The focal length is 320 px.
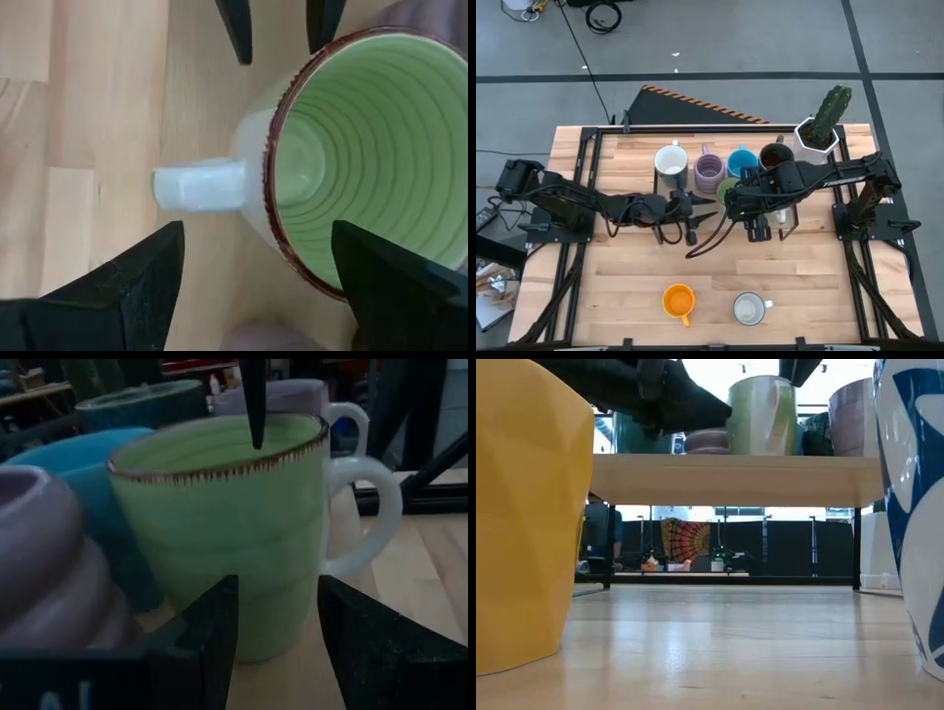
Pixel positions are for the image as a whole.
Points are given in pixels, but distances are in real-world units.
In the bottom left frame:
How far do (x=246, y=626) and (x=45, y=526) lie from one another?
0.275 feet

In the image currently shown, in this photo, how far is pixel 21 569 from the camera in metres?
0.08

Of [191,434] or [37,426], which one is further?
[37,426]

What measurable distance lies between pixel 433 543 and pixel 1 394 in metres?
4.32

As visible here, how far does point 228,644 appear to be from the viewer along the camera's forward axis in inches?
3.30

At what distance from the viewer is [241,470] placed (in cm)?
9.9

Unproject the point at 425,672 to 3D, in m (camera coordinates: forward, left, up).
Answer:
(0.050, -0.032, -0.023)

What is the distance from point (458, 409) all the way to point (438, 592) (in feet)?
12.91

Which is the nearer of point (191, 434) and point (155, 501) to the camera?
point (155, 501)

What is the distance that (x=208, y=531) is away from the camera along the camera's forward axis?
10.9 cm

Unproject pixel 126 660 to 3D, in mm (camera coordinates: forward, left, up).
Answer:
(35, 12, -14)

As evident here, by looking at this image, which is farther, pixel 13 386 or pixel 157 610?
pixel 13 386

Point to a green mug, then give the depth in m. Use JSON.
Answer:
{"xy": [232, 544], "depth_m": 0.112}

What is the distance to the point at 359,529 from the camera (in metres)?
0.24

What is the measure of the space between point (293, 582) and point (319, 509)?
0.104 feet

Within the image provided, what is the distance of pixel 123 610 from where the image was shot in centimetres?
12.6

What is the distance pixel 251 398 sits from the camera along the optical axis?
14.0cm

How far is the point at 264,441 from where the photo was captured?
0.16 metres
